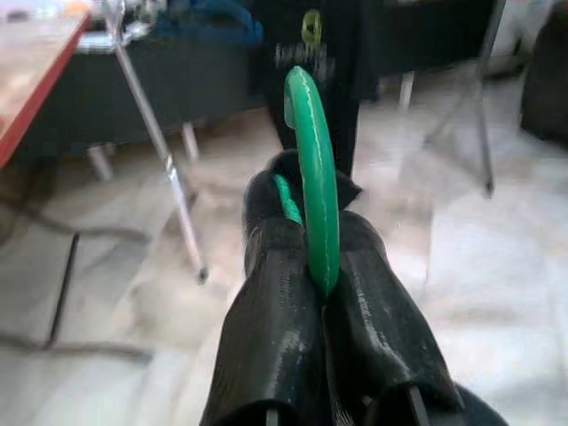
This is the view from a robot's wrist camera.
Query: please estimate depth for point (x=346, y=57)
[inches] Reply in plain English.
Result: Seen from the camera, point (x=346, y=57) lies at a depth of 36.5 inches.
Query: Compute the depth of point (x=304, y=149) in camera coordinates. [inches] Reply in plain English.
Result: Along the camera's viewing axis, point (x=304, y=149) is 2.5 inches out.
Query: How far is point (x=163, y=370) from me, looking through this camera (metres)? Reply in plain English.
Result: The estimated depth of point (x=163, y=370) from the camera is 0.916 metres.
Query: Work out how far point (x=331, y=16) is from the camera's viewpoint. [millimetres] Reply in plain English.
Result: Relative to the camera, point (x=331, y=16) sits at a depth of 888 millimetres.
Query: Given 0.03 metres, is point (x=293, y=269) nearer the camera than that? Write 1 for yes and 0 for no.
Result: 0
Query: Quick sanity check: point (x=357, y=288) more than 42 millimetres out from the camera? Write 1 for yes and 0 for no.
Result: 1
